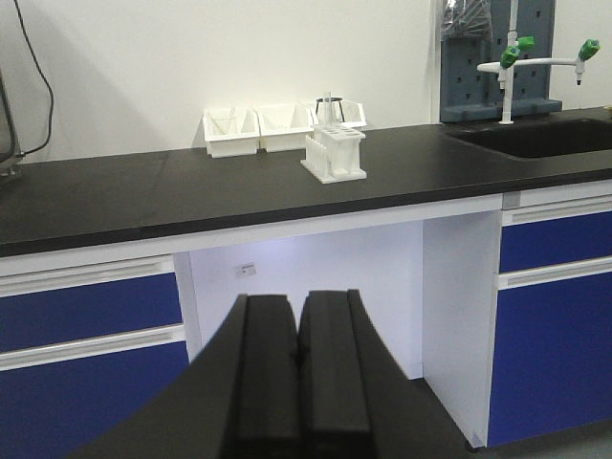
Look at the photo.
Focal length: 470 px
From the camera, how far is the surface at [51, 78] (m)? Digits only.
1.40
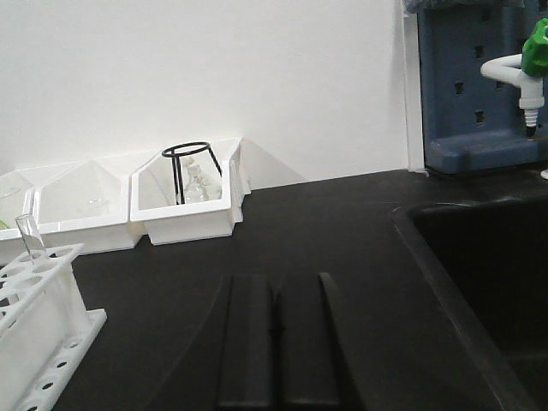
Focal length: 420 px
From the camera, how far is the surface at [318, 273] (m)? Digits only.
0.51
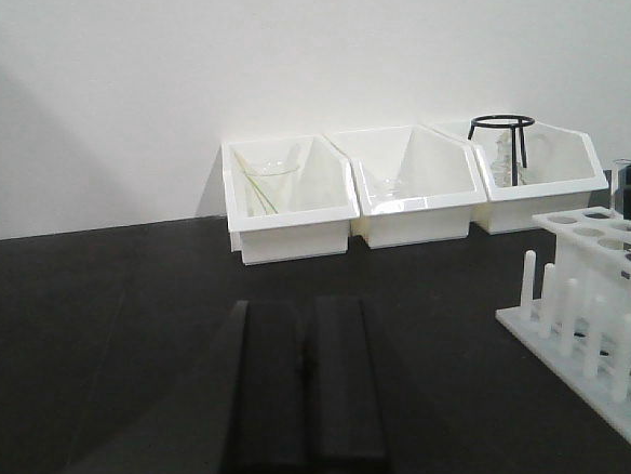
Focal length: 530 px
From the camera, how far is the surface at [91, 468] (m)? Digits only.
0.06
